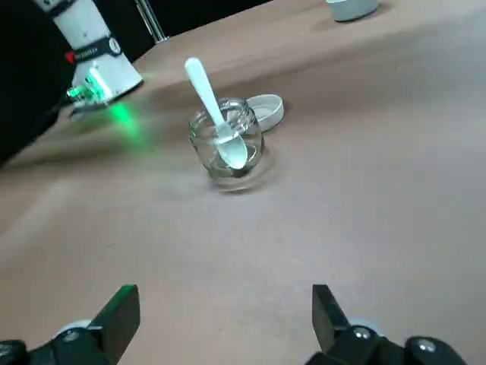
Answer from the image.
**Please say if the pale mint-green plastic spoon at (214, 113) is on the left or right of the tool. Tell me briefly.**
Left, no doubt.

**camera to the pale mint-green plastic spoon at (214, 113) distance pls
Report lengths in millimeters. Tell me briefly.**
About 331 mm.

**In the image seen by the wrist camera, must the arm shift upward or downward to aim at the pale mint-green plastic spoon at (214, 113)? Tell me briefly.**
The answer is up.

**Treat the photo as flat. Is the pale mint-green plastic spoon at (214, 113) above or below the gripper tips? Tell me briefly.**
In the photo, the pale mint-green plastic spoon at (214, 113) is above the gripper tips.

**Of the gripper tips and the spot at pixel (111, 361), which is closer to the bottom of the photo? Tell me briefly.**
The spot at pixel (111, 361) is nearer the bottom of the photo than the gripper tips.

